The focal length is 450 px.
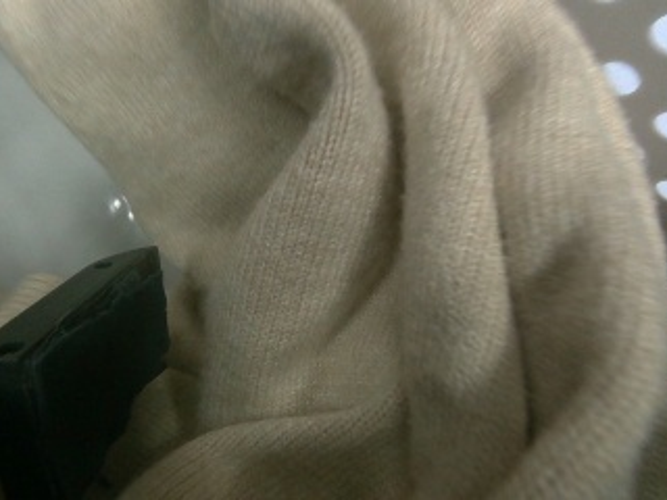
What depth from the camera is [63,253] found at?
16.4cm

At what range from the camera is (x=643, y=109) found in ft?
0.479

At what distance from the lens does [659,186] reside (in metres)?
0.145

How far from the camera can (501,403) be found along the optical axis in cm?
7.0

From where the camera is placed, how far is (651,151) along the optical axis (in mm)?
146

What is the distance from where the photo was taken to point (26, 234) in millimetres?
165

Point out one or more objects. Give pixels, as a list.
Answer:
- cloth [388,259]
